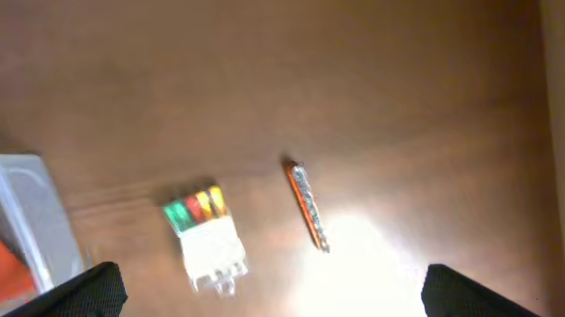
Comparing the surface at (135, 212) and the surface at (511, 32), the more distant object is the surface at (511, 32).
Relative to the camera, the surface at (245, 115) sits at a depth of 382 millimetres.
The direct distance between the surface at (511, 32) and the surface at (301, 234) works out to 417 millimetres.
